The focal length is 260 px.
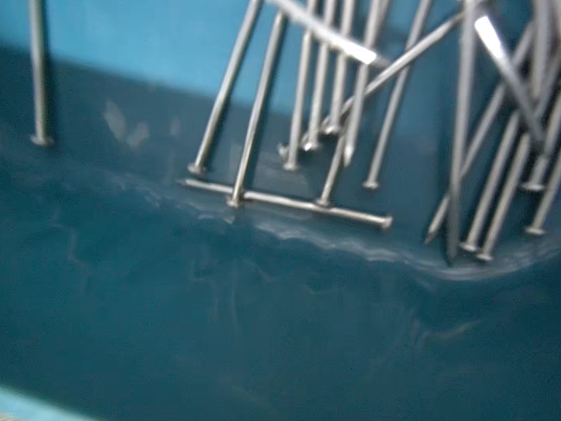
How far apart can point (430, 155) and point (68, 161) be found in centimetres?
12.5

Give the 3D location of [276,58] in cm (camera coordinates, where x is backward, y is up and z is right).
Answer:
(-8.0, 4.1, -0.1)

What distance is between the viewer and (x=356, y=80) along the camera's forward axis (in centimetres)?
7.5

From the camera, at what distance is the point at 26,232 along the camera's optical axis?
0.079 metres

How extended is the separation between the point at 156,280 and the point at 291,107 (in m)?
0.059

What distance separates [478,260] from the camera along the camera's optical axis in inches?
3.06

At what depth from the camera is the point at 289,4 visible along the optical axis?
0.247 ft

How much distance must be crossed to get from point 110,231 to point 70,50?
5.9 centimetres

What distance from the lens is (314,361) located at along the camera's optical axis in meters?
0.058

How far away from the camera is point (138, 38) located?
0.295 ft

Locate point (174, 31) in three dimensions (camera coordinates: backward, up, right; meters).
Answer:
(-0.087, 0.051, -0.032)

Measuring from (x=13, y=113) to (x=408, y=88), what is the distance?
0.136 meters

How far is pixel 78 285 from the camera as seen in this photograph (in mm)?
67

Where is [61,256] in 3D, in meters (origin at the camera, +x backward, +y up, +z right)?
(-0.074, -0.011, -0.057)

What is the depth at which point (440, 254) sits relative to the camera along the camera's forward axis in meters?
0.081

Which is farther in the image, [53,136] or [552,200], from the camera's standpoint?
[53,136]

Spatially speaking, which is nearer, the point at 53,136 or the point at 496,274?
the point at 496,274

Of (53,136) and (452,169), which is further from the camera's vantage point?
(53,136)

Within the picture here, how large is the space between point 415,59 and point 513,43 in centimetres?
2.4

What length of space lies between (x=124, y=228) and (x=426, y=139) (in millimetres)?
95

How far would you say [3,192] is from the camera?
9.2cm
